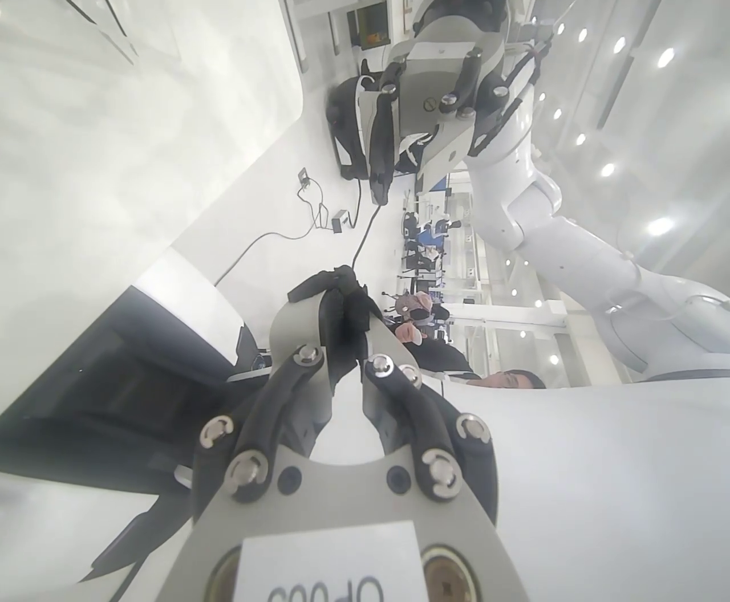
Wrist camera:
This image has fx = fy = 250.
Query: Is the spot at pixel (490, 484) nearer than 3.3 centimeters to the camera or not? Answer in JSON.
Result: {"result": false}
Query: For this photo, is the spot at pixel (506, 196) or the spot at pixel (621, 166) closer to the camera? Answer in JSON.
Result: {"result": "spot at pixel (506, 196)"}
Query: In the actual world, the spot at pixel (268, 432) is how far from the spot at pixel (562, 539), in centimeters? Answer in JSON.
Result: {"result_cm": 29.3}
